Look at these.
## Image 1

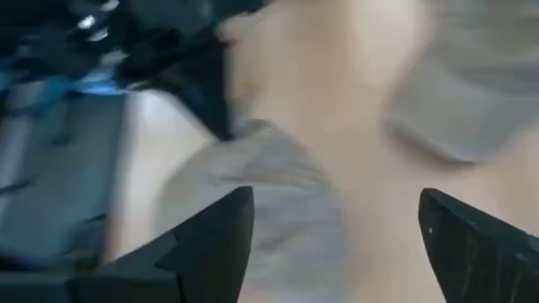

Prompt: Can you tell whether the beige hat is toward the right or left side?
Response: Right

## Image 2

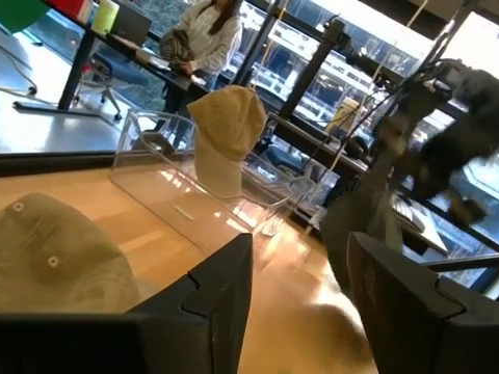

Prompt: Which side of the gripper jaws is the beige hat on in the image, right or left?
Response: Left

